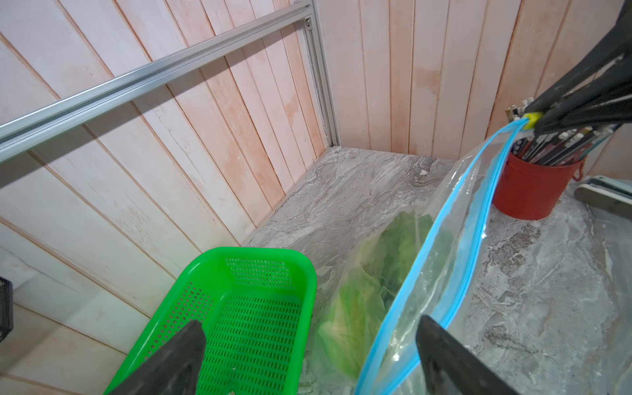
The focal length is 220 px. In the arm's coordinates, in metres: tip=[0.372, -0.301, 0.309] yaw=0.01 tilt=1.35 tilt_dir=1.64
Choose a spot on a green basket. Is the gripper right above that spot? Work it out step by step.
Green basket: at (247, 291)
Where the gripper would land: below the image
Offset right in the image: about -0.213 m
Offset up in the image: about 0.196 m
Image right, in the arm's axes = (cos(yaw), sin(yaw)) = (cos(0.01), sin(0.01)) = (1.000, 0.010)
Image up, in the arm's axes = (-sin(yaw), cos(yaw)) = (-0.010, 1.000)
Move = offset right * image right + offset up * image up = -0.213 * (1.000, 0.010) + 0.196 * (-0.010, 1.000) = (-0.215, 0.194) m
Target = tip + move = (0.372, -0.301) + (-0.215, 0.194) = (0.157, -0.107) m
Length of the move = sqrt((-0.215)^2 + 0.194^2) = 0.290 m
Lined up (within 0.02 m)? 0.290 >= 0.02, so no
